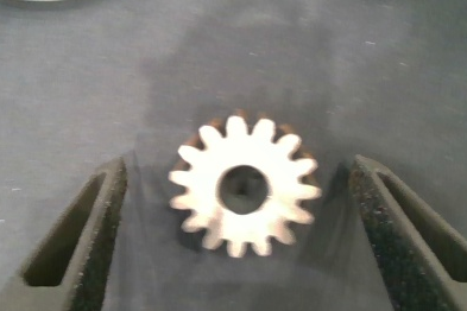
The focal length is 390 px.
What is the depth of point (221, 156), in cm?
11.1
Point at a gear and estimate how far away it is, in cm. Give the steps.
Position in the image: (240, 151)
Edges: (241, 116), (247, 242)
Span in the image = sqrt((247 - 241)^2 + (242 - 116)^2) = 126 px
True span: about 3.7 cm
Depth = focal length * true span / span in the image = 390 * 3.7 / 126 = 11.5 cm
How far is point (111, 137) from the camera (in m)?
0.133
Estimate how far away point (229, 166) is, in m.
0.111
